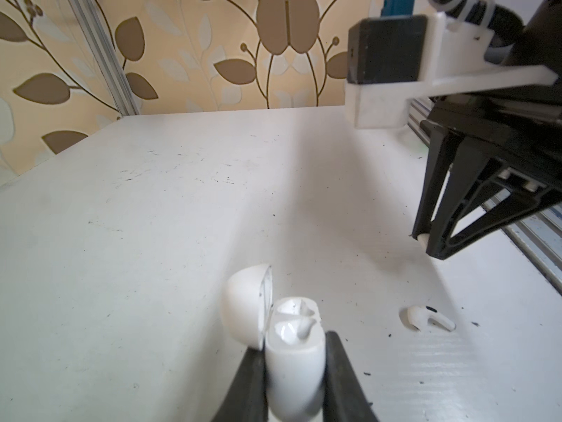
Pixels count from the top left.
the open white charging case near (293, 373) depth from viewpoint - 7.1 centimetres
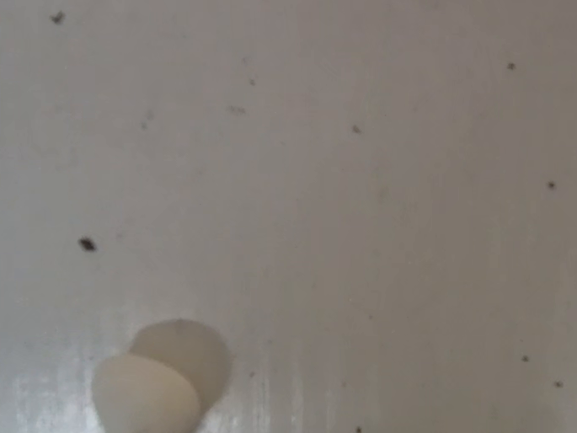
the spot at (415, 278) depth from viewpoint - 8.8 centimetres
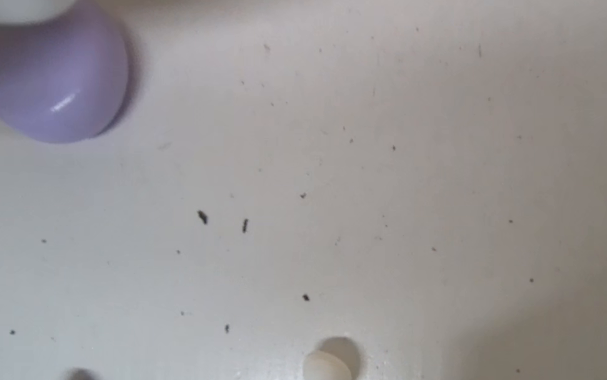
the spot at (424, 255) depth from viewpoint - 12.8 centimetres
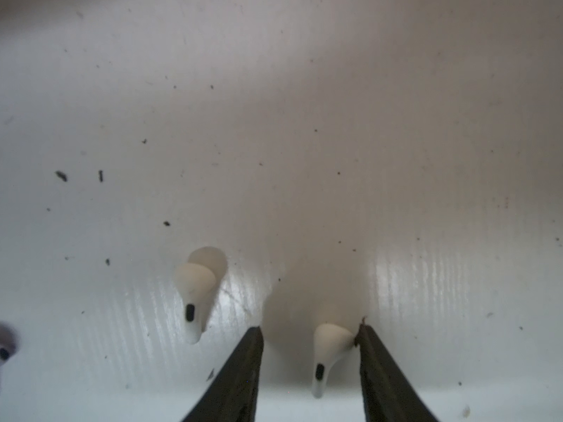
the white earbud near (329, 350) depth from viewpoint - 10.0 centimetres
